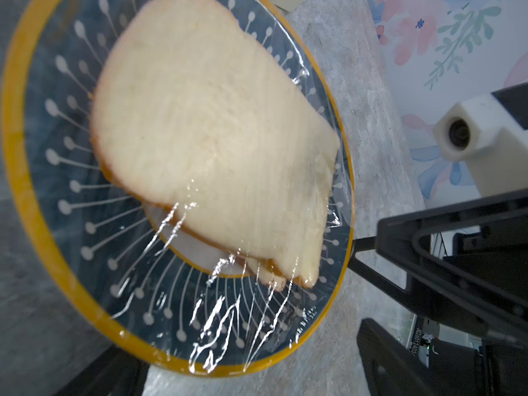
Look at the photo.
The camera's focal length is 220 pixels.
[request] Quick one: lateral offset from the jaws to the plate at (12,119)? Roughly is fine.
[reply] left: 7 cm
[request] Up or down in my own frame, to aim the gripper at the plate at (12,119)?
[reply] up
